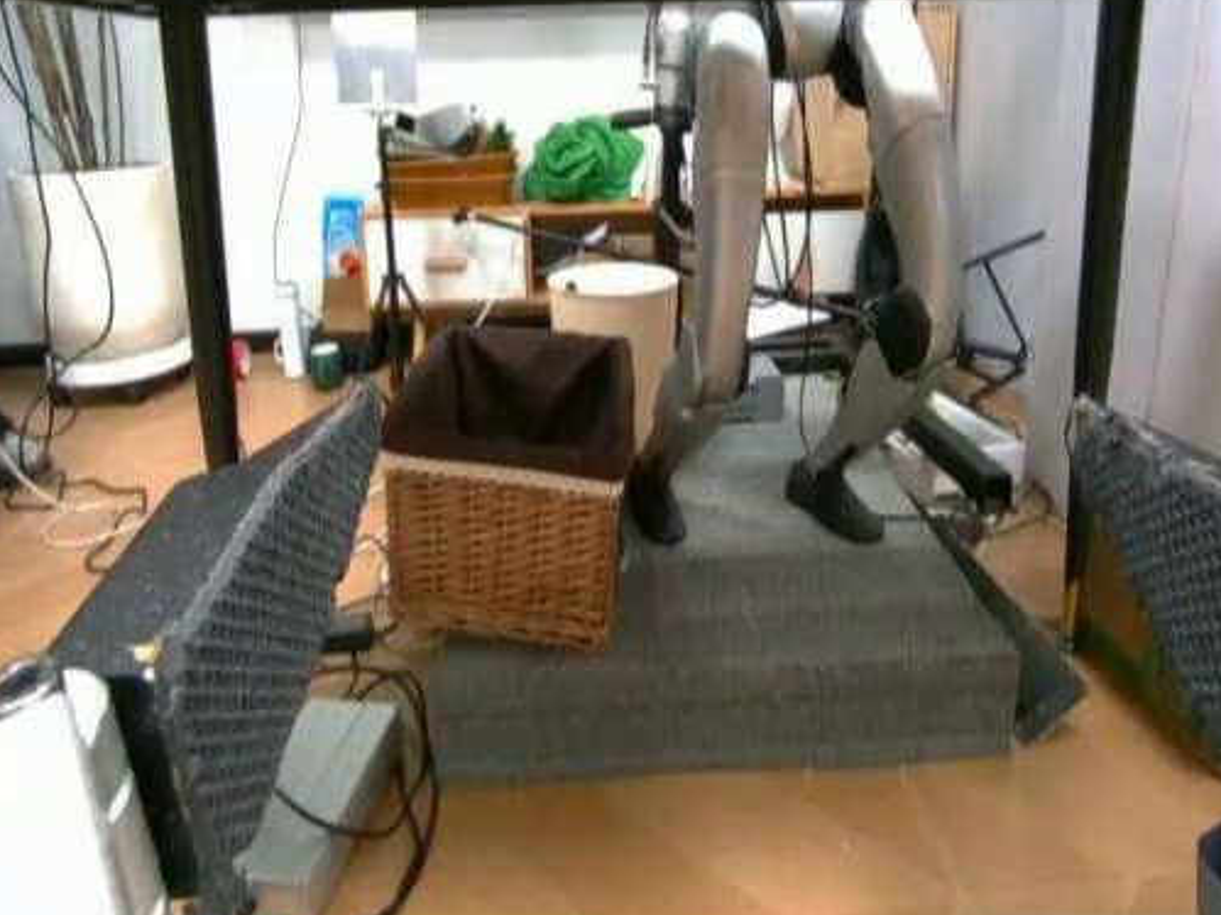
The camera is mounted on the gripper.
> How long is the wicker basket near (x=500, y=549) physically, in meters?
~0.298 meters.
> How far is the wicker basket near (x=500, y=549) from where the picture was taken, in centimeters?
~102.0 centimeters.
